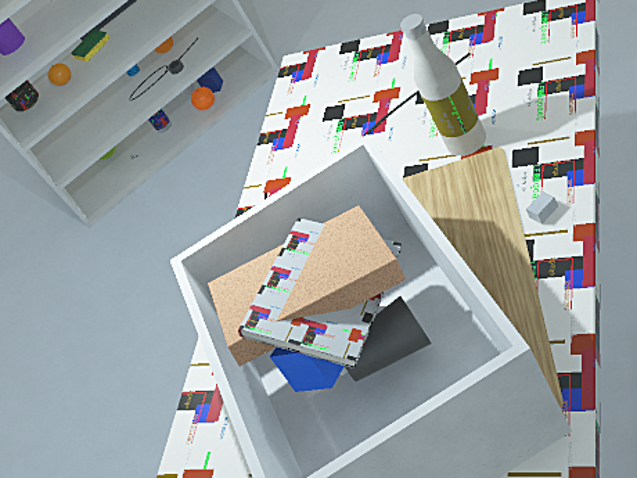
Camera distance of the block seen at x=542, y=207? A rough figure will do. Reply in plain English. Judging by eye, the block seen at x=542, y=207 is 1232 mm from the camera.
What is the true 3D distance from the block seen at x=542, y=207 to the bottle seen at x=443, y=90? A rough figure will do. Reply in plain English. distance from the block seen at x=542, y=207 to the bottle seen at x=443, y=90 is roughly 203 mm
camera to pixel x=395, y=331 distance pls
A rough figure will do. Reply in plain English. Looking through the camera, pixel x=395, y=331 is about 1125 mm away.
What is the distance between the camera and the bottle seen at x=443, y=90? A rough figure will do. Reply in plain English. Judging by eye, the bottle seen at x=443, y=90 is 1283 mm from the camera.
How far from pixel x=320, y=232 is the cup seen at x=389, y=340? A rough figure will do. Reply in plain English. The straight-line distance between the cup seen at x=389, y=340 and pixel x=320, y=232 is 164 mm.
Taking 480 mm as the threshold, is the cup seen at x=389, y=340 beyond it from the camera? Yes
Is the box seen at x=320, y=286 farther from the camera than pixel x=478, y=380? Yes
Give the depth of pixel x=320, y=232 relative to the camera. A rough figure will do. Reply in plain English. The image puts pixel x=320, y=232 at a depth of 1194 mm.
